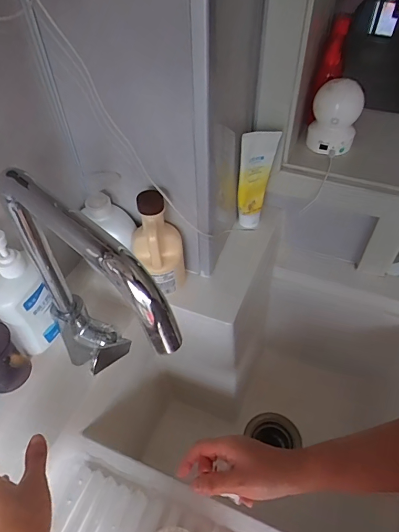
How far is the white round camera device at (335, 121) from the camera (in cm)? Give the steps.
Edge pixels: (343, 77), (328, 155)
Physical size ~ 13.3 cm
Size in pixels = sqrt((343 - 328)**2 + (155 - 77)**2) = 79 px
Focal length ~ 380 px
Depth = focal length * physical size / size in pixels = 380 * 13.3 / 79 = 64.0 cm
